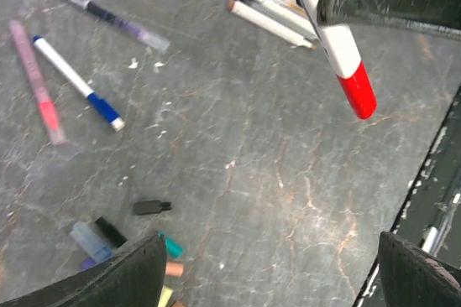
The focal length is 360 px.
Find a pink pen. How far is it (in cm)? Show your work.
Position in the image: (48, 111)
Edges: (15, 20), (59, 143)
Apparent size = √((59 − 15)² + (143 − 20)²) = 131 px
True size ≈ 12.0 cm
Distance from the camera = focal length × true size ÷ apparent size = 360 × 12.0 ÷ 131 = 33.0 cm
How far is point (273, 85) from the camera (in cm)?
42.0
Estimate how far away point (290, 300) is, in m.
0.404
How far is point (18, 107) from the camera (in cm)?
33.4
